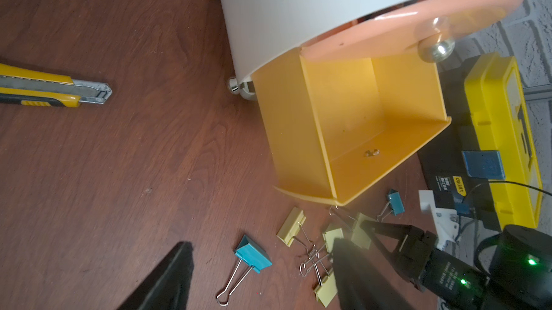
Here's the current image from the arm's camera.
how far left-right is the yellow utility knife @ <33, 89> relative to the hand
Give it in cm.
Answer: 20.5 to the left
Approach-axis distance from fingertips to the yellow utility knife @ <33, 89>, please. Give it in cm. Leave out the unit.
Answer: 11.9
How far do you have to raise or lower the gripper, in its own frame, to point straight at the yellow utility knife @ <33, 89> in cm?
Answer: 3.1 up
